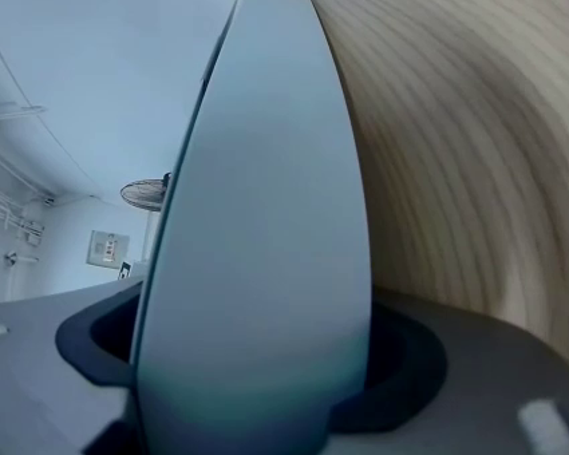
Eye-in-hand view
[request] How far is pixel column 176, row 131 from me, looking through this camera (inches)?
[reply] Pixel column 176, row 131 sits about 44.0 inches away.
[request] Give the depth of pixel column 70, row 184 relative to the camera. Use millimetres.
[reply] Approximately 1571 millimetres.
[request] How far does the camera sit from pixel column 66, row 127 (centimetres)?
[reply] Maybe 83.3 centimetres.
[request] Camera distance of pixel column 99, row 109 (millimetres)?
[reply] Pixel column 99, row 109 sits about 779 millimetres away.
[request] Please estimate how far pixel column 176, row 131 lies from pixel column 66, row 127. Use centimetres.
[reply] Around 91.5 centimetres.
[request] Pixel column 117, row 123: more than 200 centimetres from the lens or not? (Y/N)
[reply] N
